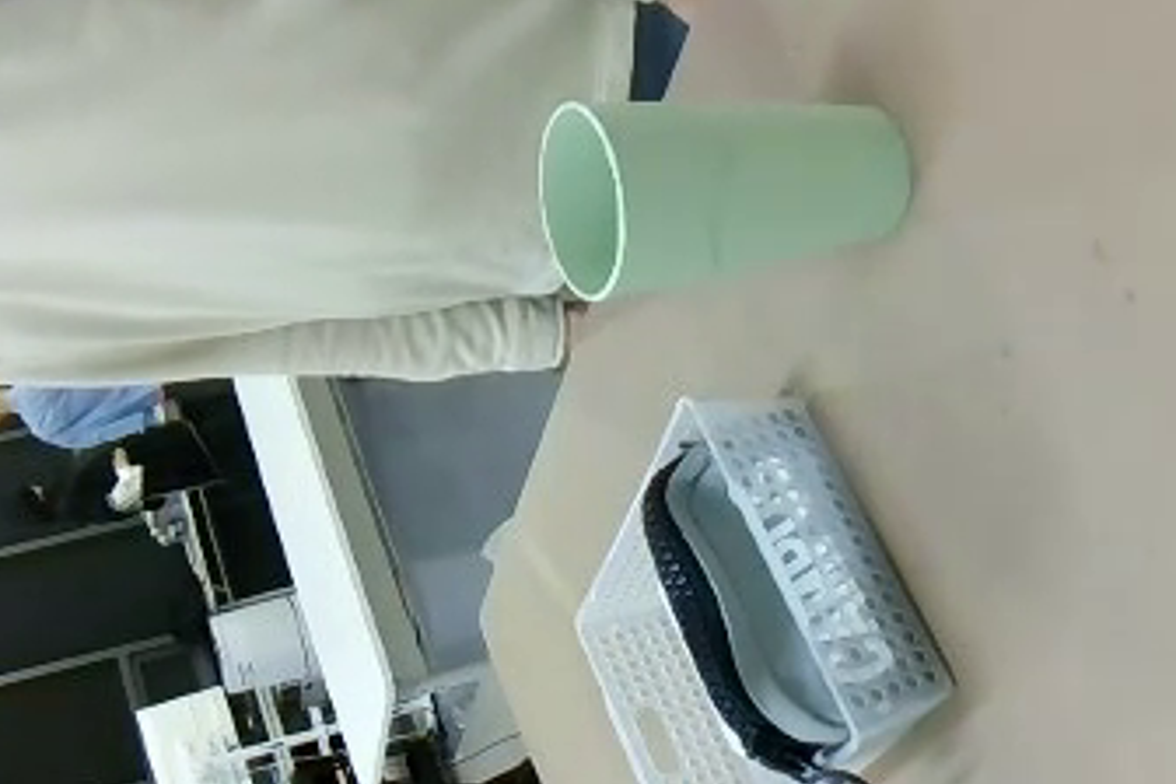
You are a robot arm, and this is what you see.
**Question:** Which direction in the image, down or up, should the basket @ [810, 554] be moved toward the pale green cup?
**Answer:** Up.

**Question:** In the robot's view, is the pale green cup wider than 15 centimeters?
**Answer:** No.

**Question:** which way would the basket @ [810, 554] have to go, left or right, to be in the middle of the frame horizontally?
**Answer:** Left.

